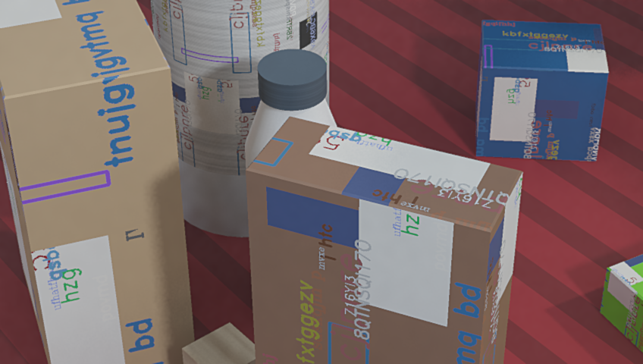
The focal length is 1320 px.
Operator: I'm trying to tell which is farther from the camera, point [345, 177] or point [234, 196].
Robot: Point [234, 196]
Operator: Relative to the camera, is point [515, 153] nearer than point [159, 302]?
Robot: No
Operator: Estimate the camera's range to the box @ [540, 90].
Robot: About 28.2 in
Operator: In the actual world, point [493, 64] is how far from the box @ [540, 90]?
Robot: About 1.2 in
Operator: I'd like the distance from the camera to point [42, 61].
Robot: About 20.6 in
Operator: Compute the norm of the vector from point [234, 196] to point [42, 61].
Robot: About 6.9 in
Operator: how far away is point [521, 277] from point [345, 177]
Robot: About 9.0 in
